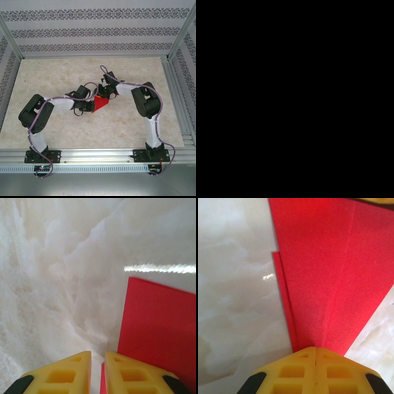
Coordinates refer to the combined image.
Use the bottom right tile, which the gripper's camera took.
Question: State whether the red paper at (350, 279) appears left or right of the gripper.
Answer: right

Question: How far is the red paper at (350, 279) from where the picture was taken (cm)?
Answer: 10.3

Question: Find how much the red paper at (350, 279) is above or below the end effector axis, per the wrist camera. Measure in cm.
Answer: up by 3.7

